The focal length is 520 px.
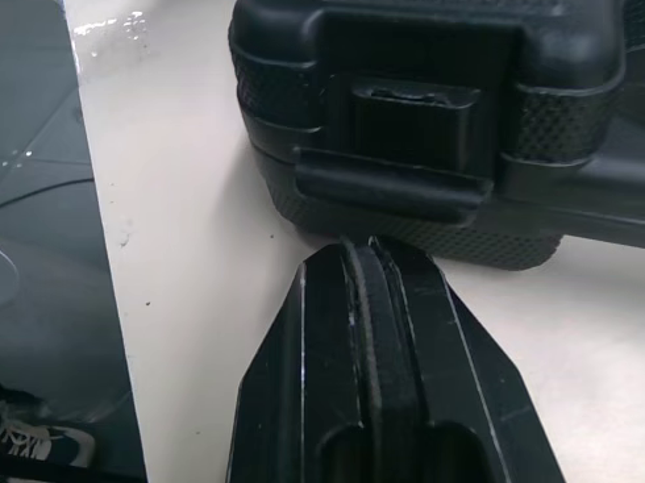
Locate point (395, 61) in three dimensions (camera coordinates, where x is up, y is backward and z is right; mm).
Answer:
(30, -84, 12)

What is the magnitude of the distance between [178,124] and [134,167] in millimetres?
23

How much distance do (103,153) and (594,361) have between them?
0.474 feet

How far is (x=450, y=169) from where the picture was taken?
0.089 meters

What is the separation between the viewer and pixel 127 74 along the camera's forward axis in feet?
0.620

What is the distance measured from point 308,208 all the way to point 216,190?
0.125 feet

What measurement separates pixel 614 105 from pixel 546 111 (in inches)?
0.44

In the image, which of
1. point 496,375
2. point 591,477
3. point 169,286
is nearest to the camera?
point 496,375

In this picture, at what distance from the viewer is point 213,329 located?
0.111 m

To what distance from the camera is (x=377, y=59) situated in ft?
0.278

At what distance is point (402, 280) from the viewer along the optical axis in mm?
71

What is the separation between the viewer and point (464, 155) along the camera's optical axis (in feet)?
0.282

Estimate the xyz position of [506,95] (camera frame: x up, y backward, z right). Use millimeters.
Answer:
(23, -78, 28)

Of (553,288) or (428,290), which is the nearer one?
(428,290)

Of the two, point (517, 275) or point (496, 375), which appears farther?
point (517, 275)

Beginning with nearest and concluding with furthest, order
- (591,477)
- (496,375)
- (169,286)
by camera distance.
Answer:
(496,375) → (591,477) → (169,286)

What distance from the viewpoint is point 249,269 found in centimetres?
12.0

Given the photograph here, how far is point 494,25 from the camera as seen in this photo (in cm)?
7.4

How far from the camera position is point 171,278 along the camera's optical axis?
4.78 inches

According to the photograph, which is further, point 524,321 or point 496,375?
point 524,321

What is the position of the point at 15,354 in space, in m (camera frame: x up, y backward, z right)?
(-0.062, -0.287, -0.170)

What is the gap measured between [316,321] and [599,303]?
63 millimetres
